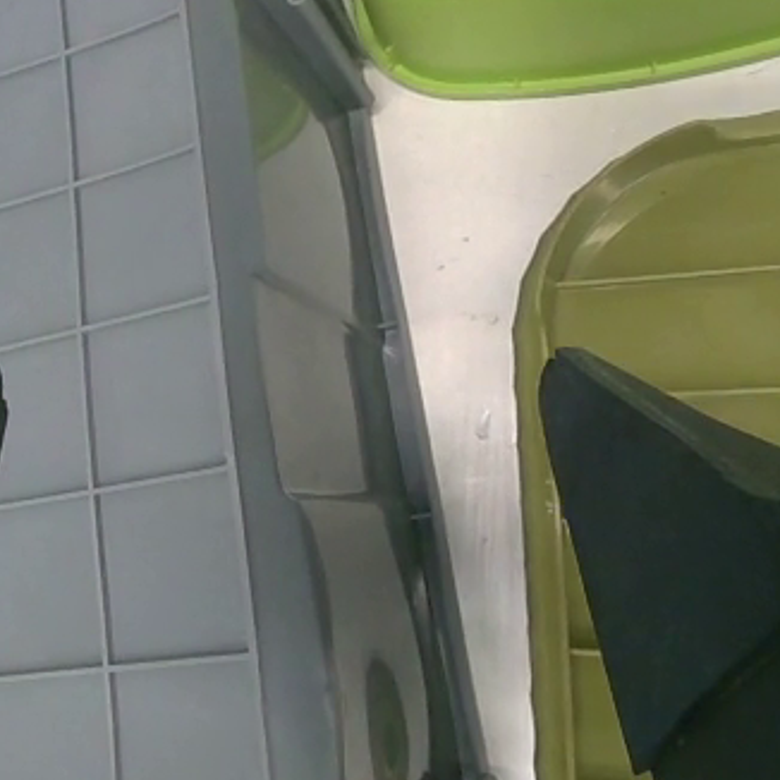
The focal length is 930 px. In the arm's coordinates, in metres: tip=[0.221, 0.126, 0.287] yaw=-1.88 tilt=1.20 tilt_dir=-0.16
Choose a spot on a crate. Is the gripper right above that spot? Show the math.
Crate: at (51, 125)
Where the gripper would land: (512, 473)
Offset right in the picture ≈ -0.125 m
Offset up in the picture ≈ 0.110 m
Picture right, in the arm's axes = (cos(yaw), sin(yaw)) = (cos(-1.88), sin(-1.88)) = (-0.304, -0.953)
Picture up, in the arm's axes = (-sin(yaw), cos(yaw)) = (0.953, -0.304)
Move = offset right · picture right + offset up · picture up = -0.125 · (-0.304, -0.953) + 0.110 · (0.953, -0.304) = (0.143, 0.086) m
Target = tip + move = (0.221, 0.126) + (0.143, 0.086) = (0.364, 0.212) m
Length of the move = √(0.143² + 0.086²) = 0.167 m
Lined up (within 0.02 m)? 0.167 ≥ 0.02, so no
